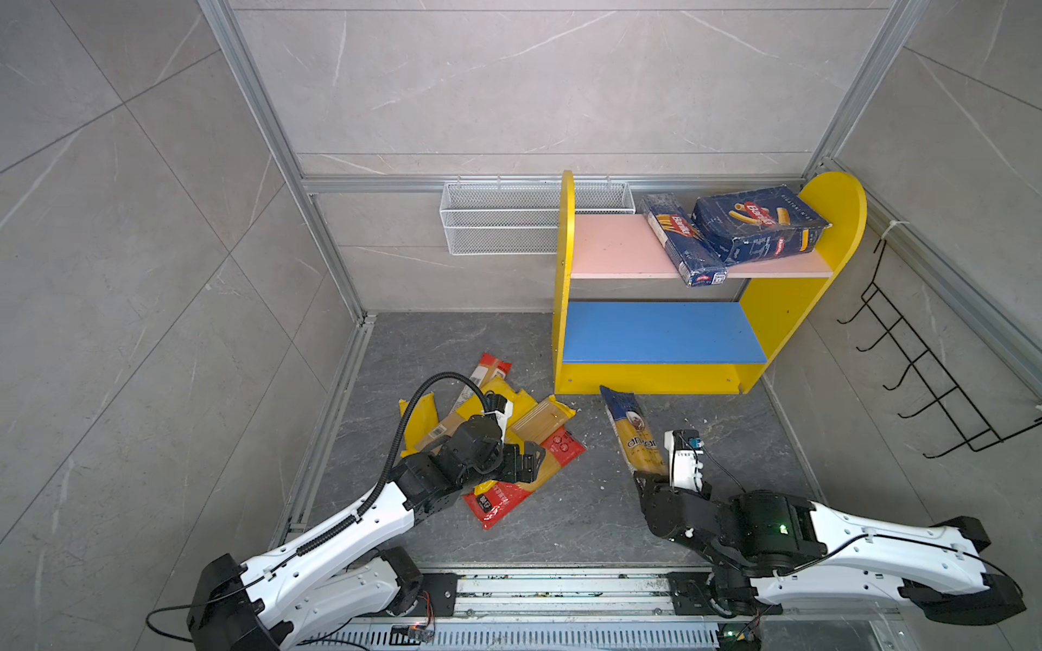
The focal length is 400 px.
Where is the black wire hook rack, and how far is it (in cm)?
(917, 356), 69.0 cm
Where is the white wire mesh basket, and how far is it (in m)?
(504, 223), 0.898 m
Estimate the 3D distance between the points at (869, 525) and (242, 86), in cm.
121.9
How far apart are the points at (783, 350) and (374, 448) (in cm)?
97.9
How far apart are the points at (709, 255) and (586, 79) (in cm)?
42.4
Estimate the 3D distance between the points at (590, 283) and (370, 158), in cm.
66.2
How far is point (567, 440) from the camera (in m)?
0.928
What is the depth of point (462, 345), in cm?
115.5
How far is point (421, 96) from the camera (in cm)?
79.7
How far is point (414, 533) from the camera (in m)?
0.829
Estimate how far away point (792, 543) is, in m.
0.438
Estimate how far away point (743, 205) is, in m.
0.767
